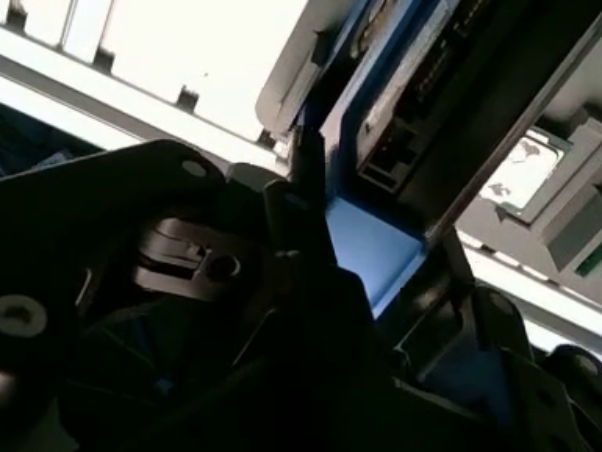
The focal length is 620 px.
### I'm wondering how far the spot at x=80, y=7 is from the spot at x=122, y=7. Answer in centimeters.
1.8 centimetres

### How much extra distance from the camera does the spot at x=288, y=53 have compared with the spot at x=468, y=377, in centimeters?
15.3 centimetres

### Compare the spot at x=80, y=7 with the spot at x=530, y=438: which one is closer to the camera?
the spot at x=530, y=438

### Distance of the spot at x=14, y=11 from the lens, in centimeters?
26.4 centimetres

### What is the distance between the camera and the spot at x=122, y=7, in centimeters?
25.7 centimetres

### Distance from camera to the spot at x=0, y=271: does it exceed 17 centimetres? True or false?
false

